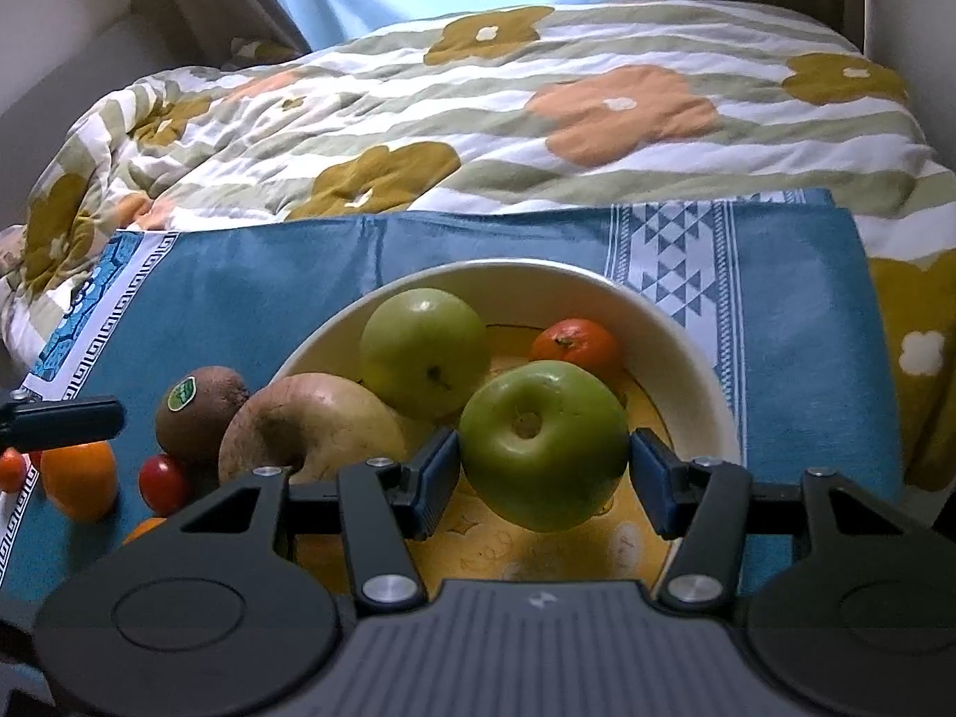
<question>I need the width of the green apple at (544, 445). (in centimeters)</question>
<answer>4.7 cm.</answer>
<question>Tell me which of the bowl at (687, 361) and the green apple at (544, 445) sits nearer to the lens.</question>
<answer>The green apple.</answer>
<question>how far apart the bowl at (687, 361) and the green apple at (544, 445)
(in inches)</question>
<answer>3.3 in.</answer>
